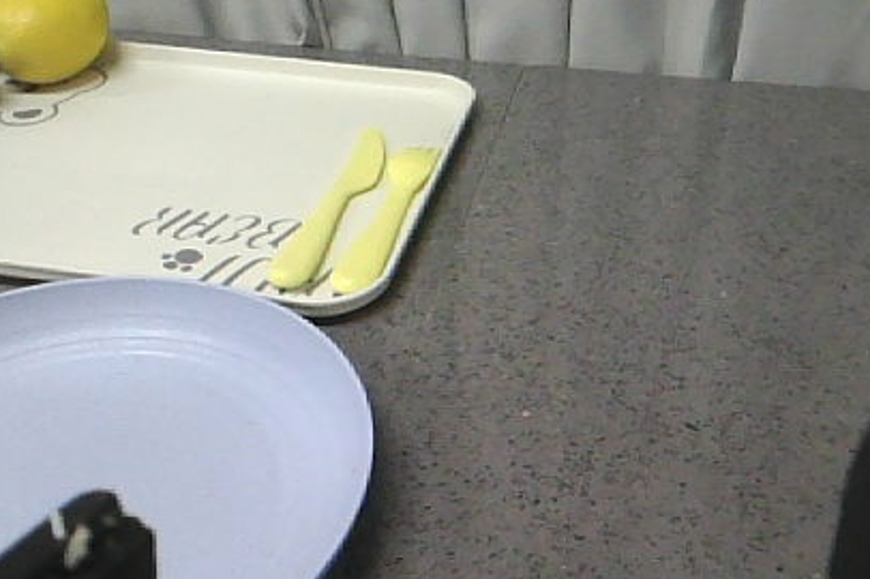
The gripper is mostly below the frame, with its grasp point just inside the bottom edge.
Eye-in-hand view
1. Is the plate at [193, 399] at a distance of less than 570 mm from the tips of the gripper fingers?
Yes
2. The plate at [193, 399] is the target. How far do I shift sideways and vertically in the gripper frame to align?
117 mm left; 132 mm down
